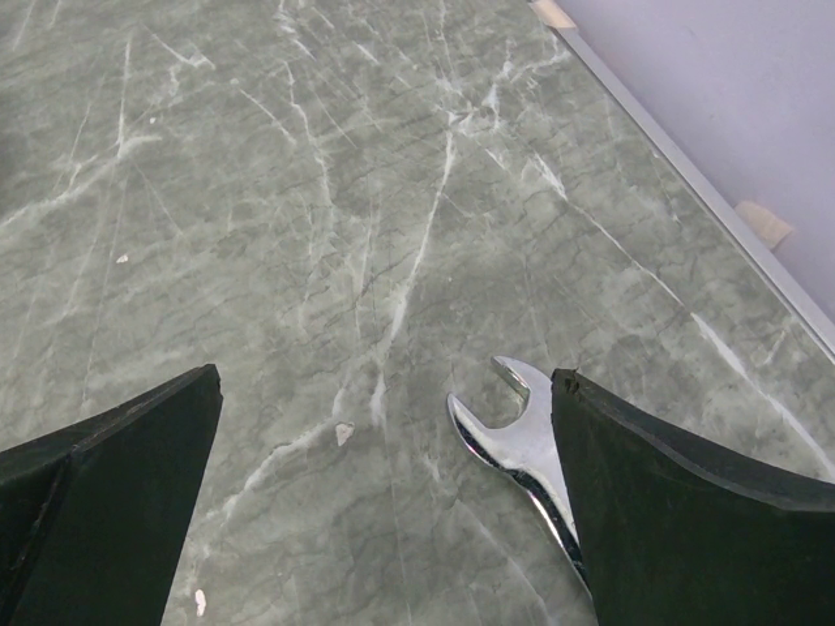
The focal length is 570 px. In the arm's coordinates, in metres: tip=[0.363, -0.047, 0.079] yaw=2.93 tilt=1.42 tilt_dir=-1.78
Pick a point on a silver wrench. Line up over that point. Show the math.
Silver wrench: pixel (517, 449)
Where the gripper would land: (394, 462)
Error right in the picture ~ 0.044 m
Error up in the picture ~ 0.002 m
Picture right, in the arm's axes = (cos(yaw), sin(yaw)) = (cos(2.93), sin(2.93)) = (-0.978, 0.210)
Picture up, in the arm's axes = (-sin(yaw), cos(yaw)) = (-0.210, -0.978)
Move = error right * picture right + error up * picture up = 0.044 * (-0.978, 0.210) + 0.002 * (-0.210, -0.978) = (-0.043, 0.007) m
New position = tip + move = (0.363, -0.047) + (-0.043, 0.007) = (0.320, -0.040) m
Length of the move = sqrt((-0.043)**2 + 0.007**2) = 0.044 m
Lined up before moving (within 0.02 m)? 0.044 >= 0.02, so no
